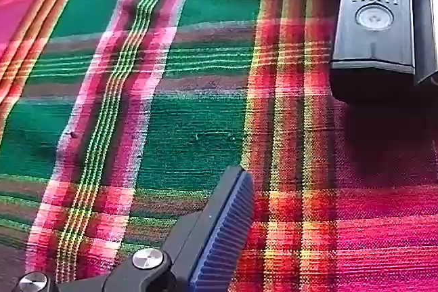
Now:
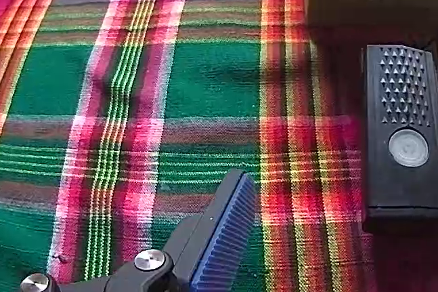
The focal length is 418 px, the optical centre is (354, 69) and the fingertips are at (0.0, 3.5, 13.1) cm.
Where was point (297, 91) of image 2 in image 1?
[292, 1]
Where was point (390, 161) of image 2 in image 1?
[355, 27]
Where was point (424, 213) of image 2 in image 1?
[384, 66]
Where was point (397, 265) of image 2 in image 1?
[368, 135]
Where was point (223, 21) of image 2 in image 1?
out of view
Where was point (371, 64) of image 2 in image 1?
out of view
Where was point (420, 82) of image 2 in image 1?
out of view
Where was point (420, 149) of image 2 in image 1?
[385, 19]
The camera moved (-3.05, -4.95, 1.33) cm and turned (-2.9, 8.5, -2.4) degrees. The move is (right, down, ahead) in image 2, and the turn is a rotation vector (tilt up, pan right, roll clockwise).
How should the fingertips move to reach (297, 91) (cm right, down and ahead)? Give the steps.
In image 1: (292, 1)
Lens distortion: small
Corrected for the turn = (292, 1) rotated by (2.9, -8.5, 2.4) degrees = (229, -28)
Parallax in y = -28 − 91 = -119 px
Pixels from centre = -28 − 69 = -97 px
Depth = (focal length × move down − pixels from centre × move ahead) / parallax = (418 × (-4.95) − (-97) × 1.33) / (-119) = (-2069.1 − (-129.01)) / (-119) = -1940.09 / (-119) = 16.3 cm
Right of the camera = (x − centre x) × depth / focal length = (297 − 354) × 16.3 / 418 = -2.2 cm
Down from the camera = (y − centre y) × depth / focal length = (91 − 69) × 16.3 / 418 = 0.9 cm
Offset = (right, down, depth) − fingertips = (-2.2, 0.9, 16.3) − (0.0, 3.5, 13.1) = (-2.2, -2.6, 3.2) cm
Would the fingertips close on that exact spot? no
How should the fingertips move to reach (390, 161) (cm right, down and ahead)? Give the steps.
In image 1: (355, 27)
Lens distortion: small
Corrected for the turn = (355, 27) rotated by (2.9, -8.5, 2.4) degrees = (295, 4)
Parallax in y = 4 − 161 = -157 px
Pixels from centre = 4 − 69 = -65 px
Depth = (focal length × move down − pixels from centre × move ahead) / parallax = (418 × (-4.95) − (-65) × 1.33) / (-157) = (-2069.1 − (-86.45)) / (-157) = -1982.65 / (-157) = 12.6 cm
Right of the camera = (x − centre x) × depth / focal length = (390 − 354) × 12.6 / 418 = 1.1 cm
Down from the camera = (y − centre y) × depth / focal length = (161 − 69) × 12.6 / 418 = 2.8 cm
Offset = (right, down, depth) − fingertips = (1.1, 2.8, 12.6) − (0.0, 3.5, 13.1) = (1.1, -0.7, -0.5) cm
Would the fingertips close on that exact spot? yes
